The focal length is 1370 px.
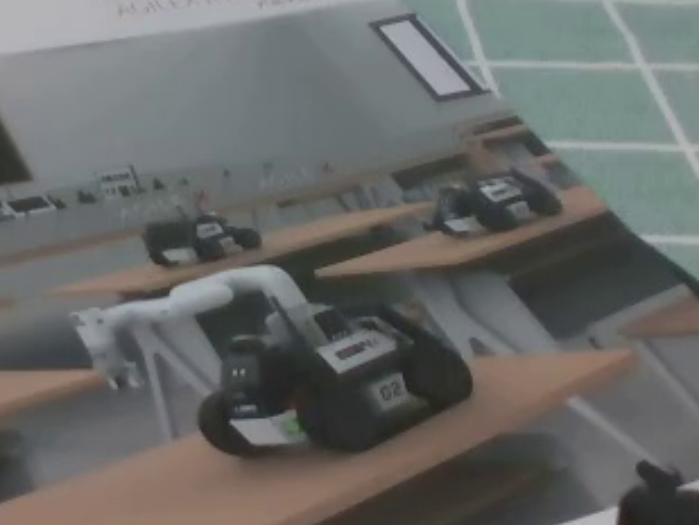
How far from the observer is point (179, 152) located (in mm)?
389

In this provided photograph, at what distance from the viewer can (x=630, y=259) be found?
0.376 meters

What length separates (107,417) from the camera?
30.4 cm

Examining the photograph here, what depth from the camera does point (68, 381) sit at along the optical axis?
1.021 ft

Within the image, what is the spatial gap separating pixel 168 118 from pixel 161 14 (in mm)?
61

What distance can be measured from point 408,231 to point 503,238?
0.084 ft

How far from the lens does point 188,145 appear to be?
0.392 meters

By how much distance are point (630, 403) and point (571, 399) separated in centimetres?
1.4

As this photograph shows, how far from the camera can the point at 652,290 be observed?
367 millimetres

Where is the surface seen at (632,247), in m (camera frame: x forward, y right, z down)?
(0.382, 0.076, -0.004)

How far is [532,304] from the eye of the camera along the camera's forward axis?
0.356 metres

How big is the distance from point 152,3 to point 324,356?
0.176 meters

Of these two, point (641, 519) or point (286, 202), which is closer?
point (641, 519)

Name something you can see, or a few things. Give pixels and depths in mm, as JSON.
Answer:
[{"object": "brochure", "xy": [148, 347], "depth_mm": 323}]

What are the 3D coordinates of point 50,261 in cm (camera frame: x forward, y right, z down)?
(34.4, -7.6, 0.0)

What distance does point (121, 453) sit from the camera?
0.296 meters

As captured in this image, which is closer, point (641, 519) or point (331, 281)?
point (641, 519)

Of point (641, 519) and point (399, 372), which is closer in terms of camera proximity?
point (641, 519)
